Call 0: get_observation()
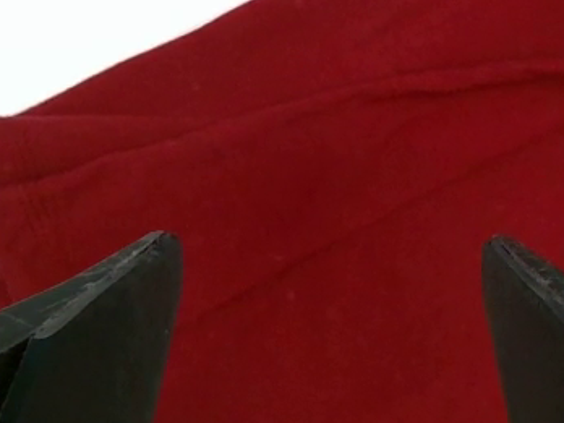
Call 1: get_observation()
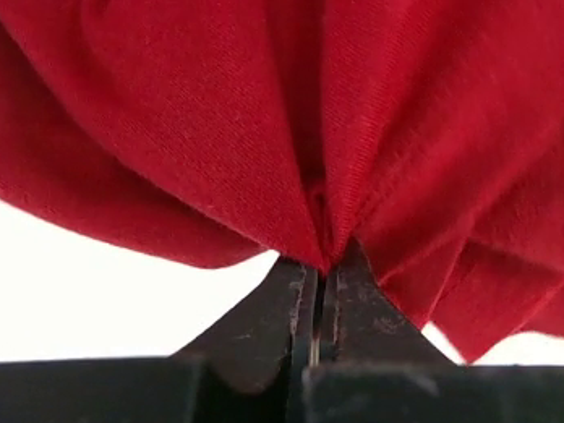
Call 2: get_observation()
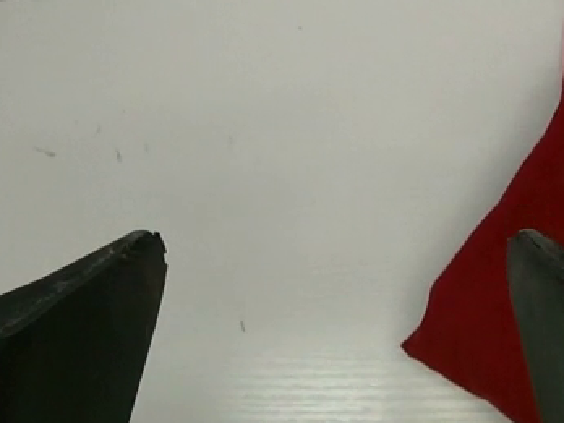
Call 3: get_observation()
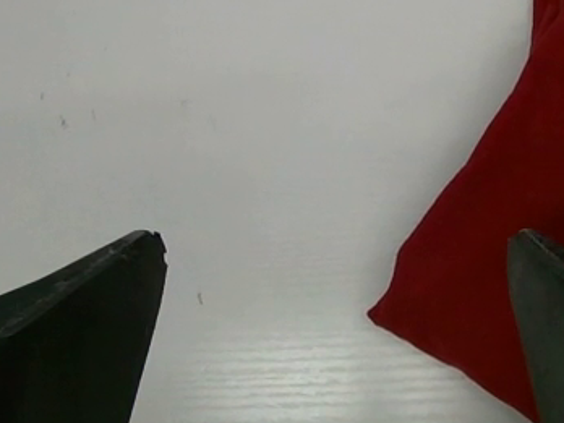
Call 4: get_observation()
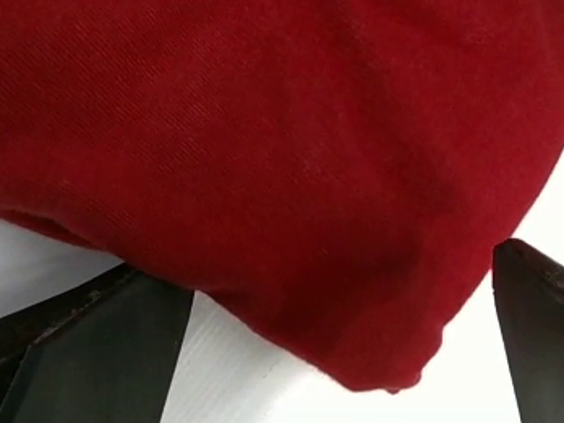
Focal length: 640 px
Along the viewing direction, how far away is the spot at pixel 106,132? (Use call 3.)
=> 387 millimetres, roughly.
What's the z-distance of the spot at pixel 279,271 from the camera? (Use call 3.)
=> Its depth is about 332 millimetres.
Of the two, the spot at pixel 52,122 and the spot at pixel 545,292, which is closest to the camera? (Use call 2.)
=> Going with the spot at pixel 545,292.
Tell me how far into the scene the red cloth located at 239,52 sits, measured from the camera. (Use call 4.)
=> Roughly 129 millimetres from the viewpoint.
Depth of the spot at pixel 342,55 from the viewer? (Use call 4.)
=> It's about 144 millimetres away.
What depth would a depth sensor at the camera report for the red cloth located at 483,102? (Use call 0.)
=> It's about 299 millimetres away.
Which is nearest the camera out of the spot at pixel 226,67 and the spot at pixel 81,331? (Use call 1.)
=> That's the spot at pixel 226,67.
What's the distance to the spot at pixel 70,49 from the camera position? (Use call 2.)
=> 468 millimetres or so.
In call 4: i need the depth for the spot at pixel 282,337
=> Roughly 162 millimetres.
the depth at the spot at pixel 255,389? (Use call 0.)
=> 286 millimetres from the camera.
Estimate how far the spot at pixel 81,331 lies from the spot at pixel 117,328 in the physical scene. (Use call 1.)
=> Best guess: 12 millimetres.
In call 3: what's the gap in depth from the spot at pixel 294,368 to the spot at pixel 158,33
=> Estimated 86 millimetres.
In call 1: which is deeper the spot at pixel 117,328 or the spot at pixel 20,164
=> The spot at pixel 117,328 is further away.
